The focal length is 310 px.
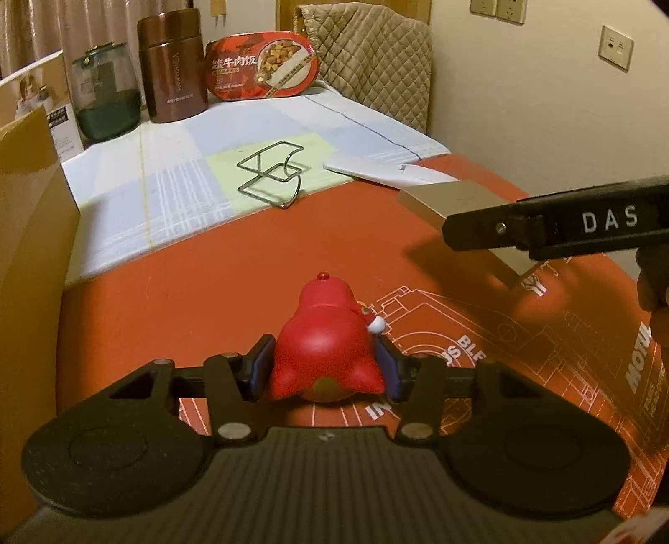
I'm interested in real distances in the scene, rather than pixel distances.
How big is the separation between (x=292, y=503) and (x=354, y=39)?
2.531 ft

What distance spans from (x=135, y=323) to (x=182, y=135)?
1.044 ft

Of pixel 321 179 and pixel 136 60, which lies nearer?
pixel 321 179

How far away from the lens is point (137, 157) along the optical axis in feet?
1.12

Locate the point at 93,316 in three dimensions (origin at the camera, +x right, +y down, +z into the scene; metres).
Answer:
(-0.165, 0.036, 0.174)

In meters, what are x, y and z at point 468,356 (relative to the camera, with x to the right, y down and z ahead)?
(0.084, 0.054, 0.166)

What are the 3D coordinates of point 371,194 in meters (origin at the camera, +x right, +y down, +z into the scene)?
(0.042, -0.067, 0.285)

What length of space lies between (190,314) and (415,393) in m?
0.15

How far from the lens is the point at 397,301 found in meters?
0.20

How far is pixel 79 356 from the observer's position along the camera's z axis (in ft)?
0.49

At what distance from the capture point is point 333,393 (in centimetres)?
12.6

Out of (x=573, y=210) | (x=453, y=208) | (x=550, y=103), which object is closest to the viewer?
(x=573, y=210)

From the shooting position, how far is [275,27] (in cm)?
53.1

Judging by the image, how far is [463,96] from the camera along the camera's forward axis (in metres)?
0.75

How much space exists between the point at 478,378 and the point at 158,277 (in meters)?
0.21

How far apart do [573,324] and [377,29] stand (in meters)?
0.74

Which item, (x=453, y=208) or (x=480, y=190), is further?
(x=480, y=190)

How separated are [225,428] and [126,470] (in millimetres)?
25

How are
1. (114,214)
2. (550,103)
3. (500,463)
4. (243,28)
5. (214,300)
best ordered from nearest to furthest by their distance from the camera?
(500,463) < (214,300) < (114,214) < (550,103) < (243,28)

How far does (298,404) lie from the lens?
146mm

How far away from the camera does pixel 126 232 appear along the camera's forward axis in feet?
0.77

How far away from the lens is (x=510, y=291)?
20.2 cm

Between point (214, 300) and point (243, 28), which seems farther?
point (243, 28)
